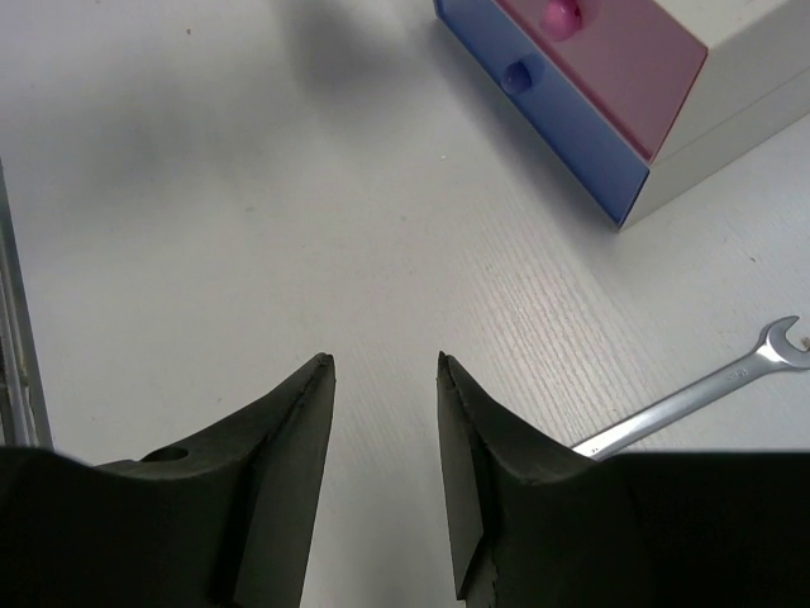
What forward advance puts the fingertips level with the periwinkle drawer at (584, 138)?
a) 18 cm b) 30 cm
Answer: a
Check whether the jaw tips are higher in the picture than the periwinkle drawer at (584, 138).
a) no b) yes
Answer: a
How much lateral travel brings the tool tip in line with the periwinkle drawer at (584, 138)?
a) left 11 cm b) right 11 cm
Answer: b
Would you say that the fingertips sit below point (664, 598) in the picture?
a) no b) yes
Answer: a
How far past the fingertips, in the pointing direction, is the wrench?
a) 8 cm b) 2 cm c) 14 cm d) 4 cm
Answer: a
